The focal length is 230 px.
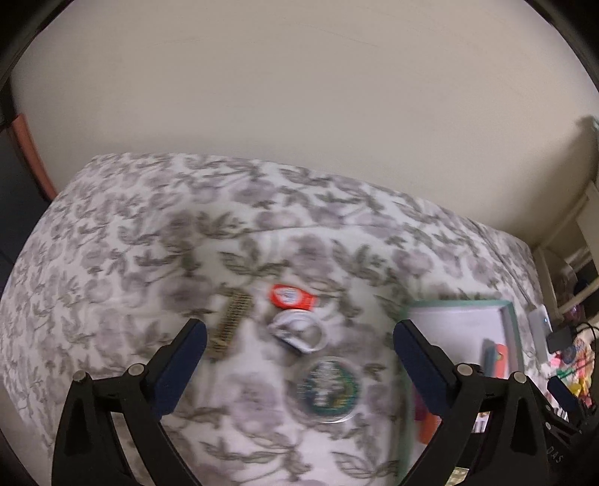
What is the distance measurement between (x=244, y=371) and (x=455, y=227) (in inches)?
16.50

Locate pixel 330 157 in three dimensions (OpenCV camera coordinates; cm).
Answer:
(5.8, -18.0, 38.8)

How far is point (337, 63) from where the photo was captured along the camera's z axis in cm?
25.3

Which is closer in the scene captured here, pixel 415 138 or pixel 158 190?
pixel 415 138

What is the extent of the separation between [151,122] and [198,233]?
0.339 m

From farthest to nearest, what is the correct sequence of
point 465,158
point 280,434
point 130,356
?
point 465,158 > point 130,356 > point 280,434

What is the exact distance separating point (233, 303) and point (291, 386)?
112 mm

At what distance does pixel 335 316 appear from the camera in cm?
26.2

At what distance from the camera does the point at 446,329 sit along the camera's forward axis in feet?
0.828

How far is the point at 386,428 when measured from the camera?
189mm

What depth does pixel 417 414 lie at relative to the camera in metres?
0.188

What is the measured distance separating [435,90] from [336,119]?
0.586ft

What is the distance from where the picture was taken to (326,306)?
0.876 feet

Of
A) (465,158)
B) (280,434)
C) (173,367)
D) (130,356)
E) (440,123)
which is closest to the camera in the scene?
(173,367)

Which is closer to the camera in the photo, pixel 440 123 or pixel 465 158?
pixel 440 123

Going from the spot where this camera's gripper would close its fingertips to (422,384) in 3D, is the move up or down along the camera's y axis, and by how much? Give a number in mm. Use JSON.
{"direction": "down", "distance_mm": 18}

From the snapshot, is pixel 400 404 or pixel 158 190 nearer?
pixel 400 404

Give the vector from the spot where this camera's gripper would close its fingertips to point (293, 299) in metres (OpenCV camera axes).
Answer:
(-0.005, 0.012, 0.121)

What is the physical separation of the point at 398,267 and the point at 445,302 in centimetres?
8.4

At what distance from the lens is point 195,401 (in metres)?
0.194

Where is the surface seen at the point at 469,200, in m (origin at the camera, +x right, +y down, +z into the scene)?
(0.355, -0.119, 0.372)

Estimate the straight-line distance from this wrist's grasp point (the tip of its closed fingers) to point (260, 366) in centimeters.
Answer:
13.2

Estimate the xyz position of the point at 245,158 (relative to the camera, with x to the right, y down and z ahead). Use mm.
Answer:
(-105, -194, 416)

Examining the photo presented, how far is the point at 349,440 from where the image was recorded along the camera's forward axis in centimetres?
18.3

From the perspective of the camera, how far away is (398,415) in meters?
0.197

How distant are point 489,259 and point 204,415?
0.511 meters

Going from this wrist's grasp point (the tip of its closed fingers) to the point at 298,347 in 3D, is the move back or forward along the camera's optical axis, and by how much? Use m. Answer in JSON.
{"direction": "forward", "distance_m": 0.082}
